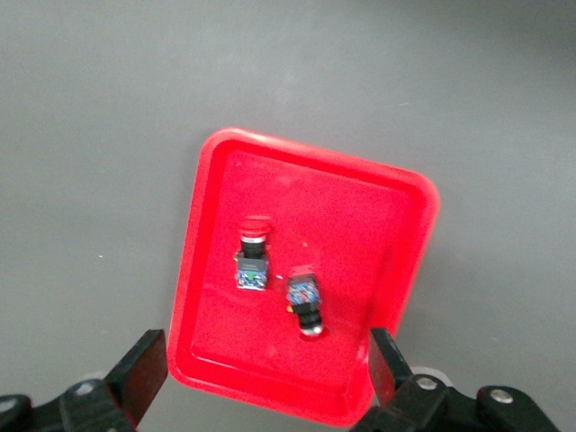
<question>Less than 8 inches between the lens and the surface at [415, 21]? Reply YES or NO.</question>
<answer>NO</answer>
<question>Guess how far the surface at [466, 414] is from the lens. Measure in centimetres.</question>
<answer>The camera is 9.9 centimetres from the surface at [466, 414].</answer>
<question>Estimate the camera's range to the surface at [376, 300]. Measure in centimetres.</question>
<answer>Around 43.0 centimetres.</answer>
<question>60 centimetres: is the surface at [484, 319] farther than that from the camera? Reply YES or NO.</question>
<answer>NO</answer>
